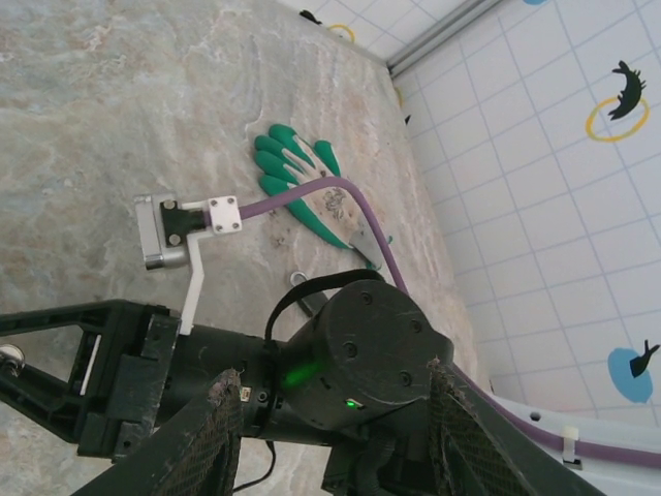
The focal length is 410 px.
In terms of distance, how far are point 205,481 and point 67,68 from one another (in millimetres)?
366

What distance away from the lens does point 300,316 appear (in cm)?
41.9

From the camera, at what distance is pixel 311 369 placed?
17.4cm

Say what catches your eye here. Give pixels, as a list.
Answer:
- key (296, 277)
- green glove (300, 176)

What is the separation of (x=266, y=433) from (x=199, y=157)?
0.273m

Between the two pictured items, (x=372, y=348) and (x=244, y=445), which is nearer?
(x=372, y=348)

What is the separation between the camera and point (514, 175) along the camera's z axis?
0.714 meters

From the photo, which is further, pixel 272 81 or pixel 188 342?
pixel 272 81

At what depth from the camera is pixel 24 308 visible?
25.5 centimetres

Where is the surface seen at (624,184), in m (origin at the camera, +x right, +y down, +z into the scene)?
(0.450, -0.100, 0.611)

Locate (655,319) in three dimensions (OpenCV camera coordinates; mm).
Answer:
(484, 104, 595)

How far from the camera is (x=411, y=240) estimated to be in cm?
63.7

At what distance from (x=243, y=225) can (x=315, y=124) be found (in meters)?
0.216

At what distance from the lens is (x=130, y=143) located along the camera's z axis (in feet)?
1.127

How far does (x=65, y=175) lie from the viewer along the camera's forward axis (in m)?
0.298

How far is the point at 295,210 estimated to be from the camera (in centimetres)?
45.2

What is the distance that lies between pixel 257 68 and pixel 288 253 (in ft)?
0.787

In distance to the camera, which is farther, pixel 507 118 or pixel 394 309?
pixel 507 118
